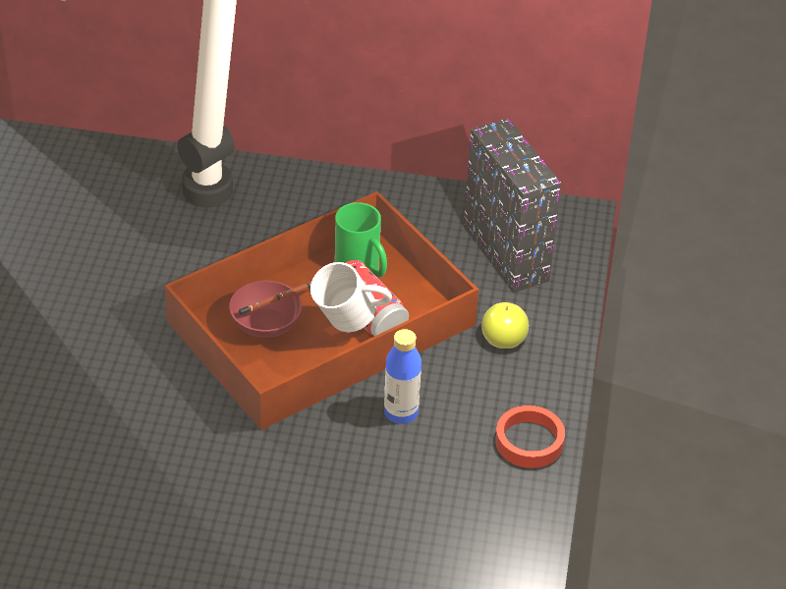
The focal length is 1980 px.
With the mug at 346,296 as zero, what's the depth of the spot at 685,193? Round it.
1.2 m

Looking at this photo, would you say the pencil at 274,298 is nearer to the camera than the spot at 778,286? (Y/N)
Y

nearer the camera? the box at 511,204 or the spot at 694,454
The box at 511,204

